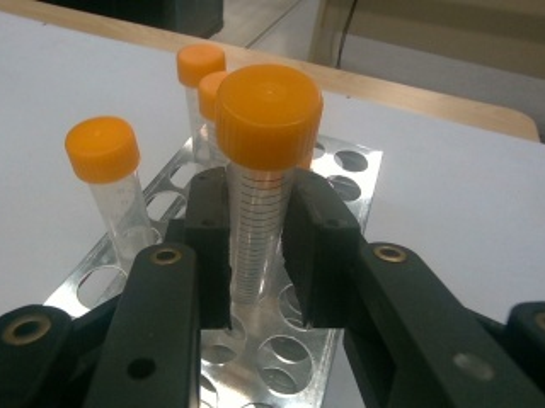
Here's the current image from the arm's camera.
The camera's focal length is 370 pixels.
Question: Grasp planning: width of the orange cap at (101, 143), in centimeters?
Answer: 1.9 cm

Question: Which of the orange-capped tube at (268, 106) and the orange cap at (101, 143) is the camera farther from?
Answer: the orange cap

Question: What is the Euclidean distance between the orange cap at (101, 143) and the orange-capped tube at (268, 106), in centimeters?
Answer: 6.4 cm

